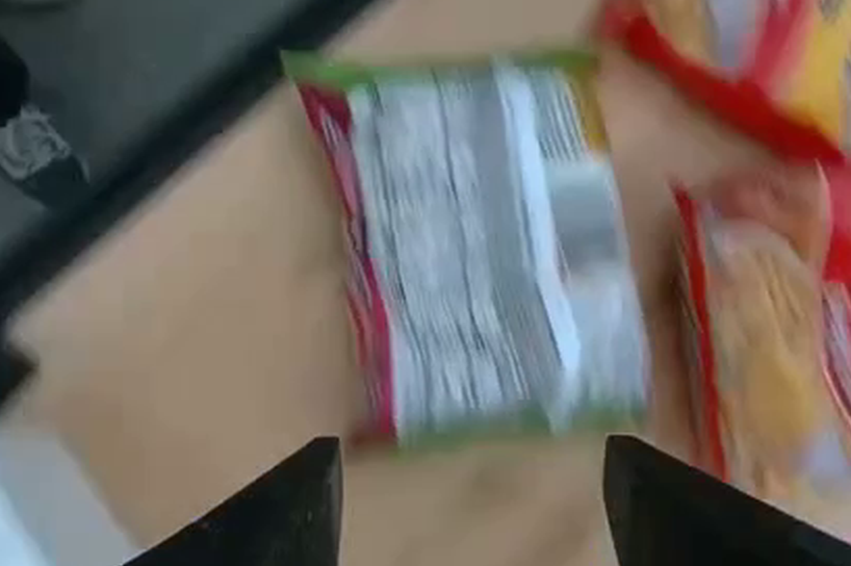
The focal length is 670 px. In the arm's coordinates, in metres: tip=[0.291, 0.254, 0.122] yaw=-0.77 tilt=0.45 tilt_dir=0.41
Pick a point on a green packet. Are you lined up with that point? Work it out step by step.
Green packet: pixel (485, 240)
Where the gripper would land: (393, 424)
Error right in the image ≈ 0.027 m
Error up in the image ≈ 0.057 m
Image right, in the arm's axes = (cos(yaw), sin(yaw)) = (cos(-0.77), sin(-0.77)) = (0.718, -0.696)
Image up, in the arm's axes = (-sin(yaw), cos(yaw)) = (0.696, 0.718)
Move = error right × image right + error up × image up = 0.027 × (0.718, -0.696) + 0.057 × (0.696, 0.718) = (0.059, 0.022) m
Goal = tip + move = (0.291, 0.254) + (0.059, 0.022) = (0.350, 0.276) m
Distance to move = √(0.059² + 0.022²) = 0.063 m
Lined up (within 0.02 m)? 0.063 ≥ 0.02, so no
